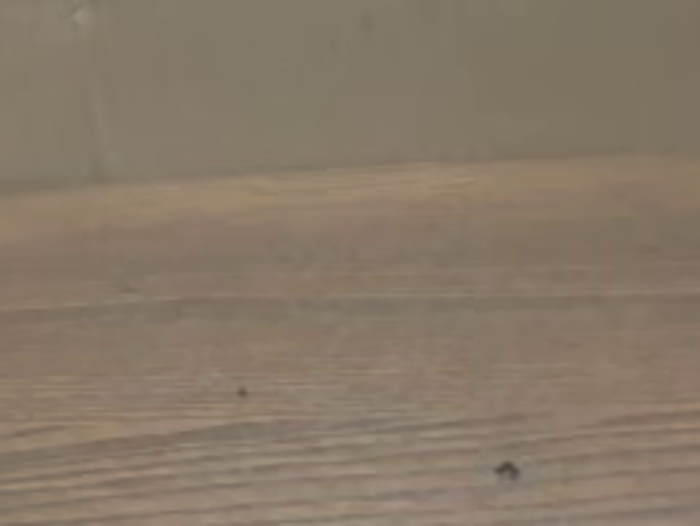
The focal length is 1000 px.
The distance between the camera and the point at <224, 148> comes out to 25 in.
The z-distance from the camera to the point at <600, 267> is 20 in.
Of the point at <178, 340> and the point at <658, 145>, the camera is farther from the point at <658, 145>.
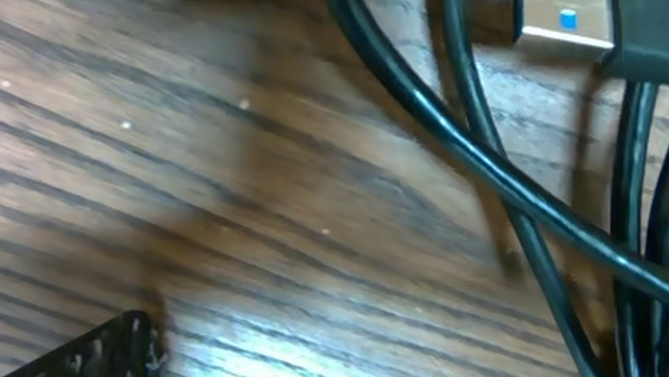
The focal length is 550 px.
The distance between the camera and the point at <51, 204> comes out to 4 in.
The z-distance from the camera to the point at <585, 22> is 3 in.
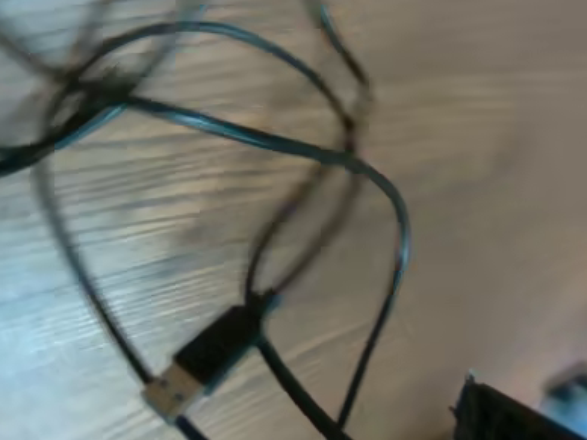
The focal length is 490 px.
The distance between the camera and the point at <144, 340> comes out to 10 in.
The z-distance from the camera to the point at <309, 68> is 10 in.
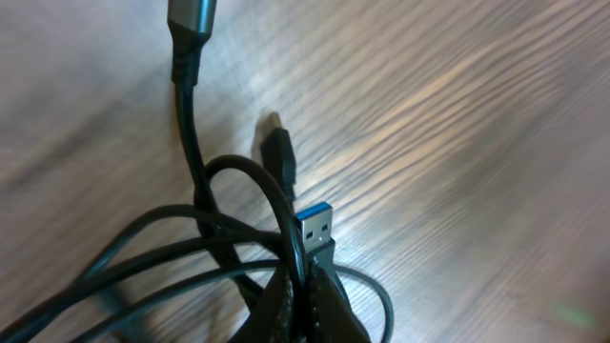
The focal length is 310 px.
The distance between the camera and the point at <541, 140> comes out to 10 in.
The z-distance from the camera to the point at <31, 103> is 5 in.
